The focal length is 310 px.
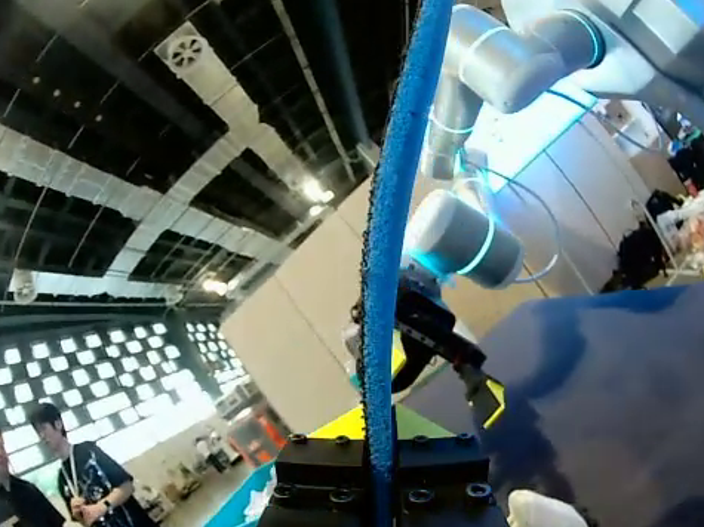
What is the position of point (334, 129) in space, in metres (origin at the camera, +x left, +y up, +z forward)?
(0.432, 2.911, 6.379)

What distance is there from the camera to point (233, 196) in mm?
6629

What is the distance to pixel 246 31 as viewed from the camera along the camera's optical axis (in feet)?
12.275

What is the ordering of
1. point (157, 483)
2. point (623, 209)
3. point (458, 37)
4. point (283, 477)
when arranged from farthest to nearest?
1. point (157, 483)
2. point (623, 209)
3. point (458, 37)
4. point (283, 477)

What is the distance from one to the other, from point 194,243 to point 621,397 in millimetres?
7921

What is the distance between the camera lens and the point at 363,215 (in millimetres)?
2354

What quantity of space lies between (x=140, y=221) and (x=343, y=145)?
4.696 meters

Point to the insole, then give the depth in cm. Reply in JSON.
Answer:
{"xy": [393, 262], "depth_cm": 6.6}

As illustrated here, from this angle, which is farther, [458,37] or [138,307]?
[138,307]

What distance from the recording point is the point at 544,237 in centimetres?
198.9

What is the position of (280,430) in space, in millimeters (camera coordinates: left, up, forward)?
(983, -2158, 3633)

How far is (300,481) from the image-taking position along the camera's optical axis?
2.70 inches

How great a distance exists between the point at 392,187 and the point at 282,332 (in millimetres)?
2628

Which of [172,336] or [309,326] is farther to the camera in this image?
[172,336]

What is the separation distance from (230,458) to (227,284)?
4.528 m

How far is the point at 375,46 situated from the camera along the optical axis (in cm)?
476.8

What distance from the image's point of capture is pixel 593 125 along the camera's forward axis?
2000mm

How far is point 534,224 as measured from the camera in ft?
6.601
